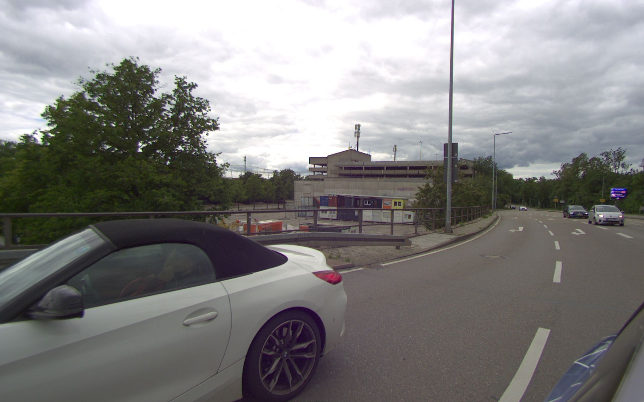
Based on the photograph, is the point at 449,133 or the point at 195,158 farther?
the point at 195,158

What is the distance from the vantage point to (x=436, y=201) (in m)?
34.7

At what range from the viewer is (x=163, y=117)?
1695 cm

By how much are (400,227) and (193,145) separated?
178ft

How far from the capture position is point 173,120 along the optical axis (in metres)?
18.5

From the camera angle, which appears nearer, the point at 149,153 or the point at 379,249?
the point at 379,249

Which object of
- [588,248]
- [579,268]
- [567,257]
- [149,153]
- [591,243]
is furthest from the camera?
[149,153]

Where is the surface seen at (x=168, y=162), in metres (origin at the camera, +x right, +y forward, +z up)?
(-8.36, 18.65, 1.88)

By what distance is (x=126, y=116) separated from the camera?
722 inches

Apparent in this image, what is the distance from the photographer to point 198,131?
18412 millimetres

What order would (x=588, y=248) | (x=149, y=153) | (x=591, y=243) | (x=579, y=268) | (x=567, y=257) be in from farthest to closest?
(x=149, y=153) > (x=591, y=243) > (x=588, y=248) > (x=567, y=257) > (x=579, y=268)

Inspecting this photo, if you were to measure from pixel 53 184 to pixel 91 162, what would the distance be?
358 inches

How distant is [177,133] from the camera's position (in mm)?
17244

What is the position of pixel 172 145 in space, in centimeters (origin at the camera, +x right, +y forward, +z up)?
(-742, 1701, 252)

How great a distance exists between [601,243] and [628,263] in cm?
514

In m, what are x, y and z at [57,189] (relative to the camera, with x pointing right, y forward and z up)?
(-12.79, 16.38, 0.38)

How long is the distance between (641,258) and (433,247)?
5381 millimetres

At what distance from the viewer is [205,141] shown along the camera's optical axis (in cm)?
1752

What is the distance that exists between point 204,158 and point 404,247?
508 inches

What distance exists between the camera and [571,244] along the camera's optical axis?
1215cm

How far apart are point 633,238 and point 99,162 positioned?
23.3 meters

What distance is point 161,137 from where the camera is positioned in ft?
51.9

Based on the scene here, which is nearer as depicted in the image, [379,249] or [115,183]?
[379,249]
